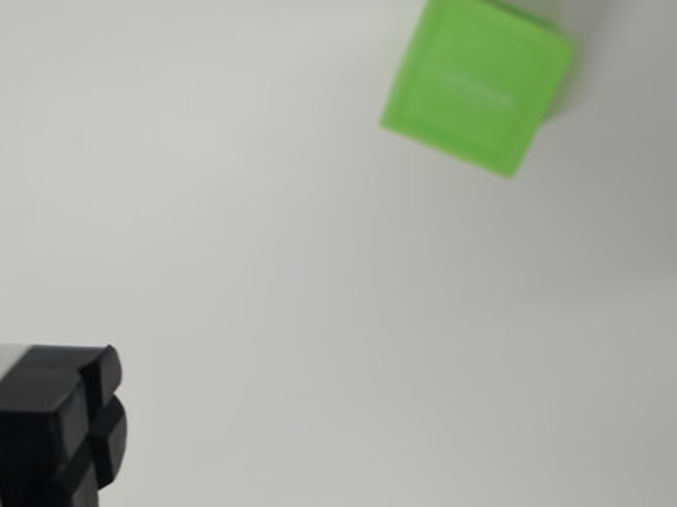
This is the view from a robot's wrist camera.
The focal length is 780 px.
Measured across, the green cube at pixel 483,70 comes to 5 centimeters.
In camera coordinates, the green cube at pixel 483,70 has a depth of 28 centimeters.
